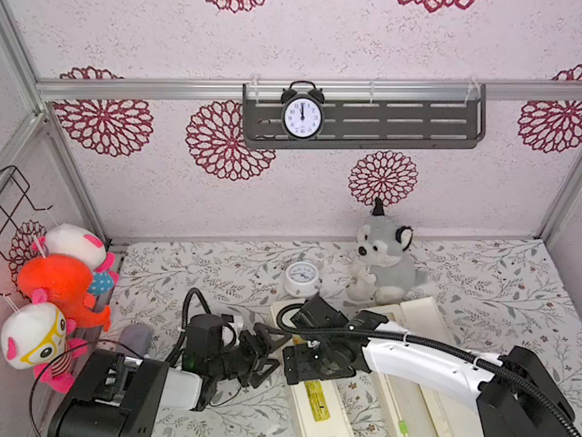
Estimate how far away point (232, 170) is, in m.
1.126
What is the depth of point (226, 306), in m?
1.106
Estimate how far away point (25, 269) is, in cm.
91.5
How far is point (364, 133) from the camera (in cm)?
95.7
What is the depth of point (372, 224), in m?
0.986
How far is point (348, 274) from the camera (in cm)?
117.1
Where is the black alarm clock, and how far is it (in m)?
(301, 110), 0.911 m
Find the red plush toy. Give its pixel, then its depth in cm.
(64, 279), 89.0 cm
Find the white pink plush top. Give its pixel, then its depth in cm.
(77, 242), 96.5 cm
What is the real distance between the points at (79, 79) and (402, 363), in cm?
84.4
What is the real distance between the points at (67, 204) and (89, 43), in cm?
38.9
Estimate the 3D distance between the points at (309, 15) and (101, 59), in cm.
41.5
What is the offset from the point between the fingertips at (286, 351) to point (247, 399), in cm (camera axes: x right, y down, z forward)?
-8.0, 9.8, 0.1
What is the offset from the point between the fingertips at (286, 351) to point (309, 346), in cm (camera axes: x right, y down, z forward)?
4.6, -2.7, -12.5
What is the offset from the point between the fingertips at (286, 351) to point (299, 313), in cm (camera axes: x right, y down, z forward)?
2.9, -9.1, -22.0
